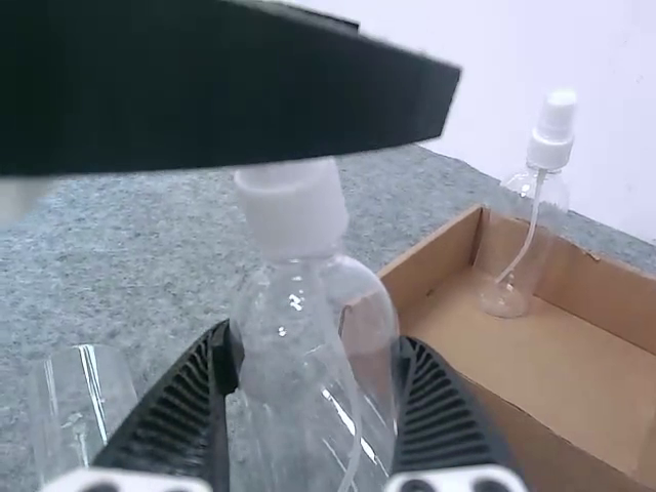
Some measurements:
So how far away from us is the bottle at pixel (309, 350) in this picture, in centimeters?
approximately 10.9 cm
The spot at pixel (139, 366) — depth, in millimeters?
approximately 270 mm
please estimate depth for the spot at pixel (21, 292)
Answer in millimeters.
approximately 312 mm
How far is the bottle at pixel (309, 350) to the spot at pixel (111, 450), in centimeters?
approximately 4.4 cm
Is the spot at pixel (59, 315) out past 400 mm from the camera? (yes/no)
no
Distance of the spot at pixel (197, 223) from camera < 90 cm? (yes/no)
yes
